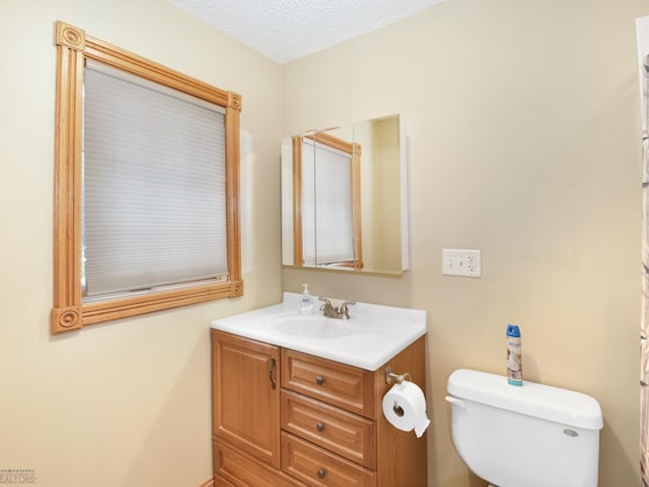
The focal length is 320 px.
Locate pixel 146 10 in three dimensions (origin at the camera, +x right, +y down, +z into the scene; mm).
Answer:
(-783, -1028, 1429)

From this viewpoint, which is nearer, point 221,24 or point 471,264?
point 471,264

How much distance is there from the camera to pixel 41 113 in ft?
3.77

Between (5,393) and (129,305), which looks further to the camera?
(129,305)

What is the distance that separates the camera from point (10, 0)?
1083 mm

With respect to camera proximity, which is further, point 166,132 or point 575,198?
point 166,132

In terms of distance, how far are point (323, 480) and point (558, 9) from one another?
6.72ft

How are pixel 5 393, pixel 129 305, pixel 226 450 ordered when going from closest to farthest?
pixel 5 393, pixel 129 305, pixel 226 450

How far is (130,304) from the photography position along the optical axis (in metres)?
1.36

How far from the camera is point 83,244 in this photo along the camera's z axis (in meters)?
1.24

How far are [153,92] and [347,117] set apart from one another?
0.96 m

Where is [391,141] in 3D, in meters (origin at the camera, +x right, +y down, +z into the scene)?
(0.33, -0.50, 1.56)

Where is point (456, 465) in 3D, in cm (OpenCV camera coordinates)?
(61, 102, 144)

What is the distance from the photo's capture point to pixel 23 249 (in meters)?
1.12

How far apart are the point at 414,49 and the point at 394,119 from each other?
1.19 feet

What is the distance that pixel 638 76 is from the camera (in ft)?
3.54

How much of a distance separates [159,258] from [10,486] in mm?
881

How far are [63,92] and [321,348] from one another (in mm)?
1340

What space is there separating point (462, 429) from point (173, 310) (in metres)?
1.36

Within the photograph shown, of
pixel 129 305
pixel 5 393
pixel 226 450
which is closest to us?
pixel 5 393

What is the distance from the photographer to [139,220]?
1400 mm

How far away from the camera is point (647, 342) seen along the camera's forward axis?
852 mm

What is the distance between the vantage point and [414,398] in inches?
43.2
